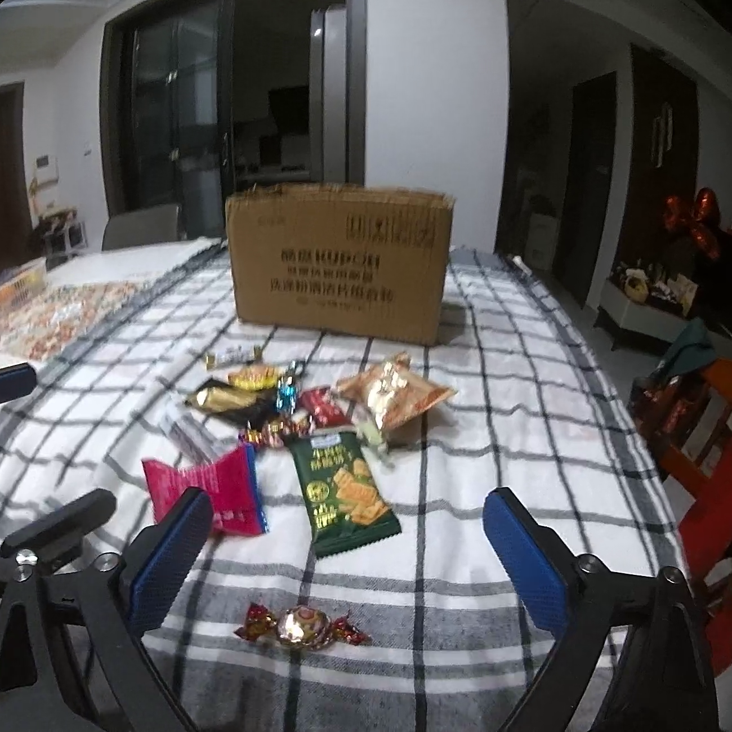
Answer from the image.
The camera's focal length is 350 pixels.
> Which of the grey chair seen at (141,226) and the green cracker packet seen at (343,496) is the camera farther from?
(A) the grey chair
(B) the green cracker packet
(A)
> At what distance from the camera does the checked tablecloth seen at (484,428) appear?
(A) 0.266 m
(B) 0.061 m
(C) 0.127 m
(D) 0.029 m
(A)
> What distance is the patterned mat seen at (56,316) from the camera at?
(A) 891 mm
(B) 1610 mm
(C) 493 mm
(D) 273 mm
(C)
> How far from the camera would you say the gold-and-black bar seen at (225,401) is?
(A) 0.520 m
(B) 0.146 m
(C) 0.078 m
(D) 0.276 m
(D)
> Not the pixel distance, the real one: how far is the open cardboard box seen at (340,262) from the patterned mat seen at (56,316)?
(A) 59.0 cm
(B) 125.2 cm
(A)
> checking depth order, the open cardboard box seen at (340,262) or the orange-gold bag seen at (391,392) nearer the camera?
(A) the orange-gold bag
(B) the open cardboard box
(A)
